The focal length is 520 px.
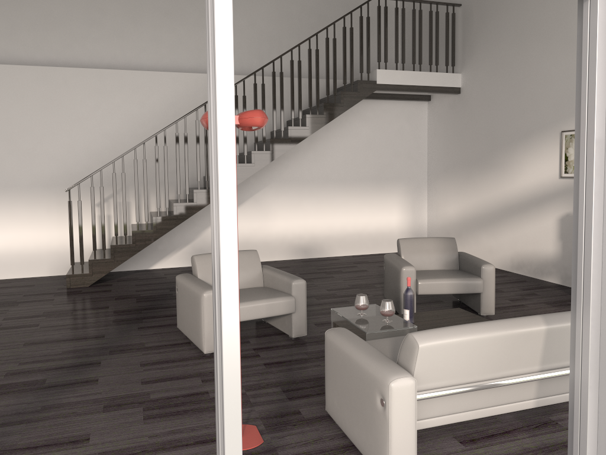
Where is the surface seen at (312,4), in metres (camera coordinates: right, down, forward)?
(0.18, -3.73, 9.66)

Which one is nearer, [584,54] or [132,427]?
[584,54]

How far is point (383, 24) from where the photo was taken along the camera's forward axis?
10.1 meters

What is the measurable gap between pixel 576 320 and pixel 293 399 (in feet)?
6.08

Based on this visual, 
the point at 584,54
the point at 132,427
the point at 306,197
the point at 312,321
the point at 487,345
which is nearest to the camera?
the point at 584,54

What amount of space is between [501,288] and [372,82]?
3547 mm

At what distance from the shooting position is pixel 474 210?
27.0 ft

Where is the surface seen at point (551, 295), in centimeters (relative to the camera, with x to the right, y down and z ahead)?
(286, 102, 605)

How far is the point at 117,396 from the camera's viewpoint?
11.4ft

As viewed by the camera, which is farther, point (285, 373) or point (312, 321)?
point (312, 321)

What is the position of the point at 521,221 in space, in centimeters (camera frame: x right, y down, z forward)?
(302, 20, 725)

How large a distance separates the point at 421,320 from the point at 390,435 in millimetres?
1981

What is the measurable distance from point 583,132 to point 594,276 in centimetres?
60

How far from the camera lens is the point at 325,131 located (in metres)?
8.83

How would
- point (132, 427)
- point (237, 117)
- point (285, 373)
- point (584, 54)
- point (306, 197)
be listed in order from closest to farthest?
1. point (584, 54)
2. point (237, 117)
3. point (132, 427)
4. point (285, 373)
5. point (306, 197)

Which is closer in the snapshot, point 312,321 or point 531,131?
point 312,321

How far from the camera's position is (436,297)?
6.07 m

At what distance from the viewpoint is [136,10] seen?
871 centimetres

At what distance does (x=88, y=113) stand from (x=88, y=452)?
5.90 m

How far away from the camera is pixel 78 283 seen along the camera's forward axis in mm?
6830

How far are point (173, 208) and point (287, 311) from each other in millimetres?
3349

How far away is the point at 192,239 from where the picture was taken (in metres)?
8.24

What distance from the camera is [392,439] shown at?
237cm
